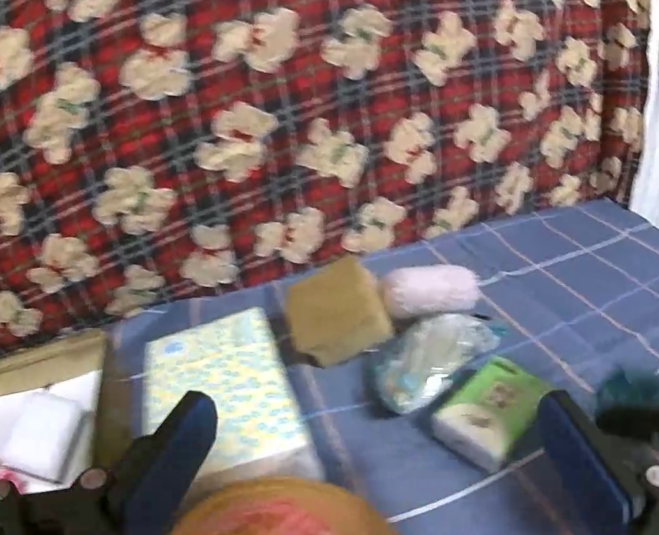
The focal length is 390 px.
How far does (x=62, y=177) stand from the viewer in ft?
0.944

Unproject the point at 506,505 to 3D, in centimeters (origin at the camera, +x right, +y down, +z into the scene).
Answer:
(9.6, 13.5, 17.4)

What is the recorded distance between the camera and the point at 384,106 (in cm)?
38.1

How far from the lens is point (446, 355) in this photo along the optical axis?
25.9 centimetres

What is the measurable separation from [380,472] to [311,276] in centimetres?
15.1

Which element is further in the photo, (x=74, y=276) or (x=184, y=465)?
(x=74, y=276)

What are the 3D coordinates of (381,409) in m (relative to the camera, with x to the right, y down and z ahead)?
(0.034, 0.098, 0.254)

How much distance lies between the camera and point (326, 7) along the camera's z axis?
30.3 centimetres

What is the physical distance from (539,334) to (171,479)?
1.005 ft

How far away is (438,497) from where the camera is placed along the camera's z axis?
0.189 metres

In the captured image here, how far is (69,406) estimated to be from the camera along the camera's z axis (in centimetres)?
19.9

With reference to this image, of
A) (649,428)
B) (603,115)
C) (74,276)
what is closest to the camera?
(649,428)

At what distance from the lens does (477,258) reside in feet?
1.347

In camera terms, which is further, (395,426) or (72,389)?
(72,389)

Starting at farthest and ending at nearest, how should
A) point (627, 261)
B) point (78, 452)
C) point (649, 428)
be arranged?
point (627, 261) > point (78, 452) > point (649, 428)

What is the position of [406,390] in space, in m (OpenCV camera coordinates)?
(0.047, 0.077, 0.233)

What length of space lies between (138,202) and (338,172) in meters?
0.204

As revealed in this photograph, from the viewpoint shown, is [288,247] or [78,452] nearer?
[78,452]

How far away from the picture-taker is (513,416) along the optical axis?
0.658 feet

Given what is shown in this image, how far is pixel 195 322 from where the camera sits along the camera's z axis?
1.190ft

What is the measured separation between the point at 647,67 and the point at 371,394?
63.8 centimetres

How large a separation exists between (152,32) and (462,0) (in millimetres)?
318

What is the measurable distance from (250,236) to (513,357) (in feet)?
0.909
